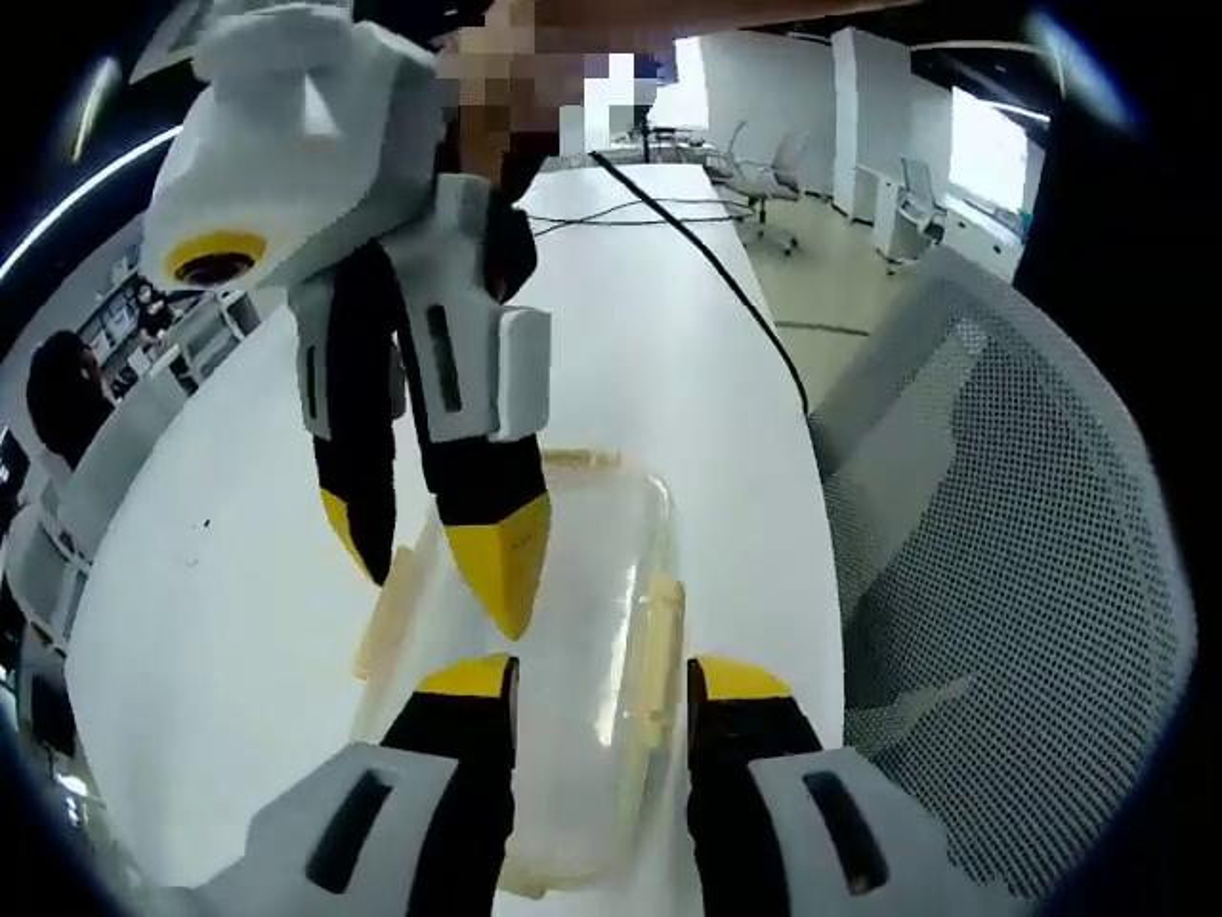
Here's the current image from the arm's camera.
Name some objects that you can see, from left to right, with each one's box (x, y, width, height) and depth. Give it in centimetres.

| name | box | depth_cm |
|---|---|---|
| clear plastic container | [353, 451, 331, 445] | 19.5 |
| white office chair | [703, 120, 44, 65] | 245.1 |
| white office chair | [724, 132, 87, 124] | 227.3 |
| white cabinet | [848, 166, 32, 56] | 271.4 |
| white cabinet | [873, 176, 55, 86] | 235.0 |

